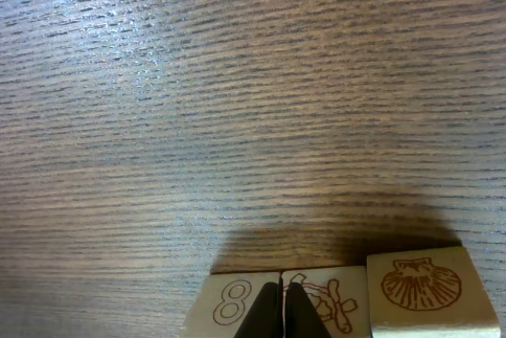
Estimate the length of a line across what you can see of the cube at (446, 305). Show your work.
Actual size ≈ 2.9 cm
Opposite edges: (371, 311), (491, 303)
Size in the image = sqrt((491 - 371)^2 + (311 - 303)^2) = 120 px
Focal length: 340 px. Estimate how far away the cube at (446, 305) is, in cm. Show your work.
Distance from the camera = focal length * actual size / size in the image = 340 * 2.9 / 120 = 8.2 cm
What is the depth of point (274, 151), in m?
0.100
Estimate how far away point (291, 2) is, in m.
0.081
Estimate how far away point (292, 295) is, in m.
0.082
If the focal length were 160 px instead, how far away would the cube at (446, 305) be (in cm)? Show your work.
Distance from the camera = focal length * actual size / size in the image = 160 * 2.9 / 120 = 3.9 cm
